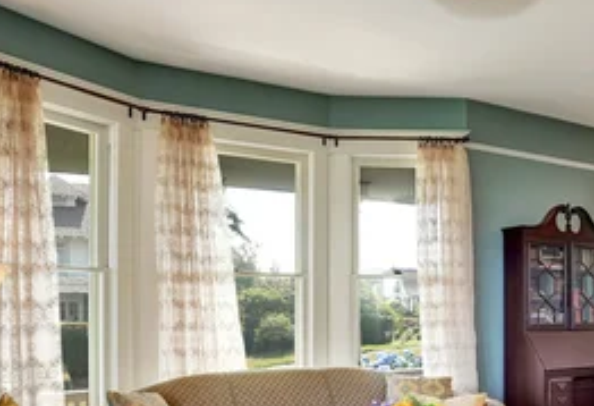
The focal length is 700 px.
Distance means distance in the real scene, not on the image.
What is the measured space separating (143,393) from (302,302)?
1.42m

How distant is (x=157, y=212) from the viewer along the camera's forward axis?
449 cm

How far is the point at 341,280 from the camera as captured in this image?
4.97m

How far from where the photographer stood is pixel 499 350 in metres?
5.10

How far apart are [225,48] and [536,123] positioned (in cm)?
256

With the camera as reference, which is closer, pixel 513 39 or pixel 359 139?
pixel 513 39

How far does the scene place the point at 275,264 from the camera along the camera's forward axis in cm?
495

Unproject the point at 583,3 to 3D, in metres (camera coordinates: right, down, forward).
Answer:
(1.42, -1.00, 3.44)

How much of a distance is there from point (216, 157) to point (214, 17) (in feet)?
3.24

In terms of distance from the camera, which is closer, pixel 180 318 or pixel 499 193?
pixel 180 318

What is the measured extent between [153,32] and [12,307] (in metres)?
1.66

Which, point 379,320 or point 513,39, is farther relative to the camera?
point 379,320

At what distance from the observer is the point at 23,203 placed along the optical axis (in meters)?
3.90

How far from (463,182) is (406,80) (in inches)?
32.0

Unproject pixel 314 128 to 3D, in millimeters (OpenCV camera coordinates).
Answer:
(143, -511, 5121)

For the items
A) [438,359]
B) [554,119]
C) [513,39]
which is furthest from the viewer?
[554,119]

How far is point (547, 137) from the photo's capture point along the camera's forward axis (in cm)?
558

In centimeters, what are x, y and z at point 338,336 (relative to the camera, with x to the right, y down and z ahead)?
(29, 94, 490)

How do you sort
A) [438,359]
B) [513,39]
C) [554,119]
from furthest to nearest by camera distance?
1. [554,119]
2. [438,359]
3. [513,39]

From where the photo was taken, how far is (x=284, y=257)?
4.98 metres

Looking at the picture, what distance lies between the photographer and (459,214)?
494 centimetres

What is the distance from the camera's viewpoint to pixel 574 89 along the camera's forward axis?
4.83 meters

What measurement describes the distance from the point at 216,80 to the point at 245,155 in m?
0.50
